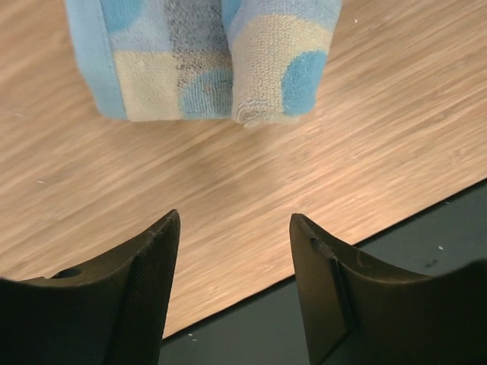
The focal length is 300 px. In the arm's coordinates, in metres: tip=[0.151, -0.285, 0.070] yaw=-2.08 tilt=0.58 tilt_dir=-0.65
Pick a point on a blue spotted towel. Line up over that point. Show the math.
Blue spotted towel: pixel (160, 60)
Going straight down, the gripper lands at: (230, 184)
Gap right in the image ≈ -0.037 m
Gap up in the image ≈ 0.076 m
Image right, in the arm's axes = (cos(yaw), sin(yaw)) = (cos(-2.08), sin(-2.08)) = (-0.487, -0.873)
Image up, in the arm's axes = (-sin(yaw), cos(yaw)) = (0.873, -0.487)
Move = gap right × image right + gap up × image up = -0.037 × (-0.487, -0.873) + 0.076 × (0.873, -0.487) = (0.084, -0.005) m
New position = tip + move = (0.151, -0.285) + (0.084, -0.005) = (0.235, -0.290) m
Length of the move = √(0.084² + (-0.005)²) = 0.084 m
Lined up before the move (within 0.02 m)? 0.084 ≥ 0.02, so no
